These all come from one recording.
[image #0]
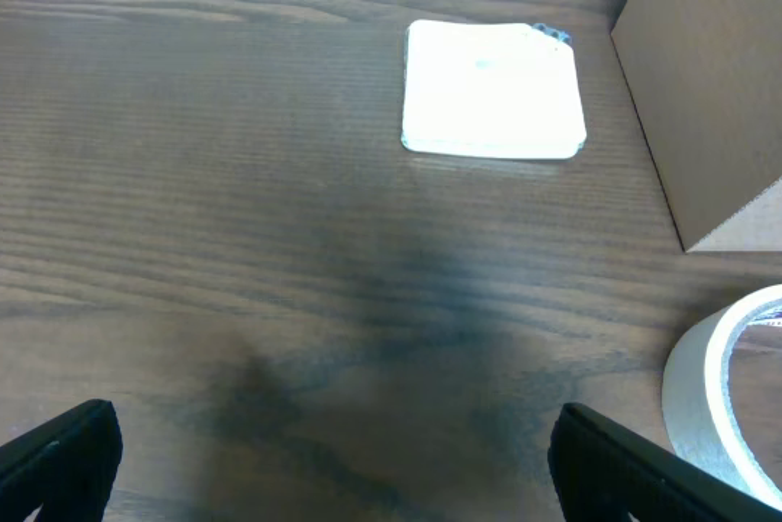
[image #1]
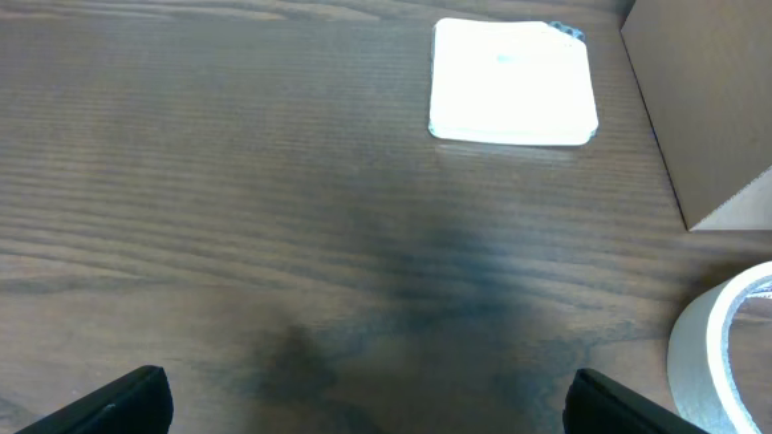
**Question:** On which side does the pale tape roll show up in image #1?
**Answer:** Right

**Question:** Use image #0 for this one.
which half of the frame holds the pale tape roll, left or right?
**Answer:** Right

